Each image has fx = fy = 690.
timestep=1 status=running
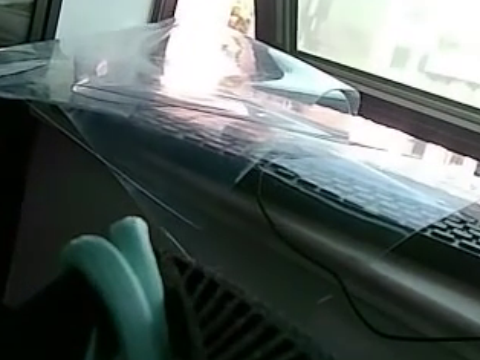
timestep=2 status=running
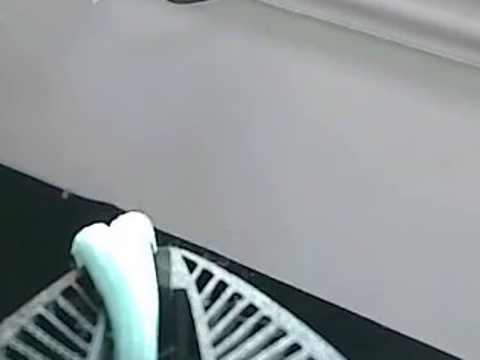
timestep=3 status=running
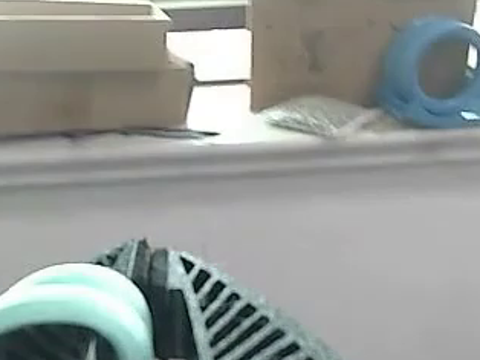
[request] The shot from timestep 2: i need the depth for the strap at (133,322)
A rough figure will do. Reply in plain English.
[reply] Approximately 5 inches.
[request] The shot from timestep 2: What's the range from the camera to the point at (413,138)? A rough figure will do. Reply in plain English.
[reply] Approximately 17 inches.
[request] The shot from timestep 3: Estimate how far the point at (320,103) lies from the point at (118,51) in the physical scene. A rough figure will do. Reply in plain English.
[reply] 7 inches
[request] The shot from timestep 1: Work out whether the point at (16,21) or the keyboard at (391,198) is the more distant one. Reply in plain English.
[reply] The point at (16,21), by depth.
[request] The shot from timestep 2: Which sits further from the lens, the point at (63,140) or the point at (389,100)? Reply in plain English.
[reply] The point at (63,140), it's more distant.
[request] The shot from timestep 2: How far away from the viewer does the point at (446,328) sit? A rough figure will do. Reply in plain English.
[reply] About 20 inches.
